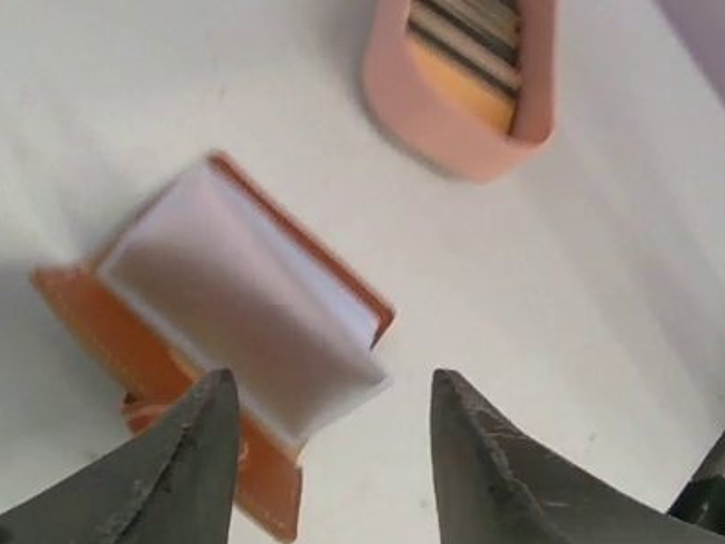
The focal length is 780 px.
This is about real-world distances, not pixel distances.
Point (x=75, y=381) and point (x=44, y=503) sit about 18 centimetres from each other.
Point (x=44, y=503) has a depth from the camera of 8 centimetres.
The distance between the camera and point (x=421, y=425) comes out to 33 centimetres.
The range from the camera to point (x=401, y=107) is 38 centimetres.
Looking through the camera, point (x=109, y=15) is about 33 centimetres away.
